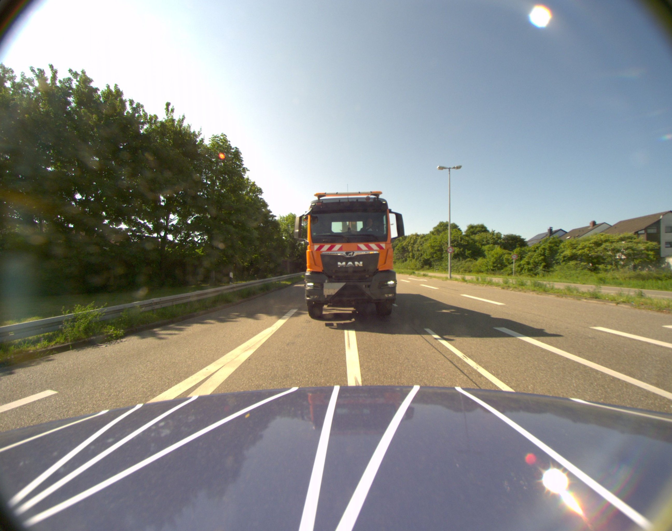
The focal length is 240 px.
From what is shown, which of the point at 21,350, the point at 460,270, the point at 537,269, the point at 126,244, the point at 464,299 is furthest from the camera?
the point at 460,270

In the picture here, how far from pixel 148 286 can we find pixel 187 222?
18.0 ft

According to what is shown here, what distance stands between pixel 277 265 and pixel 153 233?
55.7ft

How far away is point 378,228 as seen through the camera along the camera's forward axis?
7419 mm

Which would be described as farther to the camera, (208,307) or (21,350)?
(208,307)

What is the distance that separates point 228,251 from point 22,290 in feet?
35.3

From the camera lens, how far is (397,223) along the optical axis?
6.12 meters

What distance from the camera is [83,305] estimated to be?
32.9 ft

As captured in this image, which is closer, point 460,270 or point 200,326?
point 200,326

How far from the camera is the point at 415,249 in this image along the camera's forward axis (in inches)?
2770

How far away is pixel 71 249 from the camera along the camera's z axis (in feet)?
36.1

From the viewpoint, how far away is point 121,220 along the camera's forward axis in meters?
15.7

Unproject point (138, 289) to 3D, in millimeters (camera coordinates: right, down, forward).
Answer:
(-13016, 1418, 15466)

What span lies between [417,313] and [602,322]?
4.63 meters

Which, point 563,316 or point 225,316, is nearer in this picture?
point 563,316

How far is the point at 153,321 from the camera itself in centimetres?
699

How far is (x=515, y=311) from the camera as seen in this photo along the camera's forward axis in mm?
7926

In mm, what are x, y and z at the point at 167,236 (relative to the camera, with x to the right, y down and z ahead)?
(-11257, -2111, 15594)

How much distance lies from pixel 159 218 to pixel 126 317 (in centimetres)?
966

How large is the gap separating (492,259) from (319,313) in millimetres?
38222

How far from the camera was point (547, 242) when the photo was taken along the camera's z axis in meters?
28.6

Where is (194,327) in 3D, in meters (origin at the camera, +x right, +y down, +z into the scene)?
(-4.27, 1.78, 7.06)

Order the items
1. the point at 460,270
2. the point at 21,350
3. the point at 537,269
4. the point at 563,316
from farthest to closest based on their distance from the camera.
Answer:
1. the point at 460,270
2. the point at 537,269
3. the point at 563,316
4. the point at 21,350
